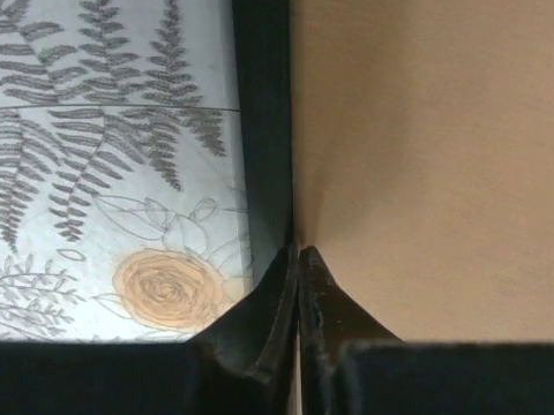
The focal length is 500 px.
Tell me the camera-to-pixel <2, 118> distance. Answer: 149 mm
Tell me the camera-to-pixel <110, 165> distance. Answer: 155 mm
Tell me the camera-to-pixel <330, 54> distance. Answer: 126 mm
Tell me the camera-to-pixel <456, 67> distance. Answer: 124 mm
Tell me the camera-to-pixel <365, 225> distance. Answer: 153 mm
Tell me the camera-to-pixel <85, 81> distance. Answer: 140 mm
